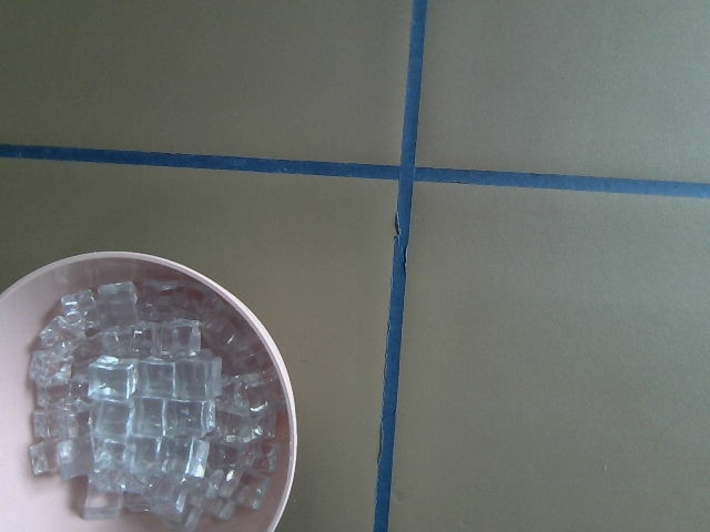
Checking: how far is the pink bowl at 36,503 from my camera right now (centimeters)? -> 32.4 centimeters
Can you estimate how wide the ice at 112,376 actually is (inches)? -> 1.2 inches
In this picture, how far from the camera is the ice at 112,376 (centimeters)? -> 31.9 centimeters
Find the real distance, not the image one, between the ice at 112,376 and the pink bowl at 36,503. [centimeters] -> 9.8 centimeters
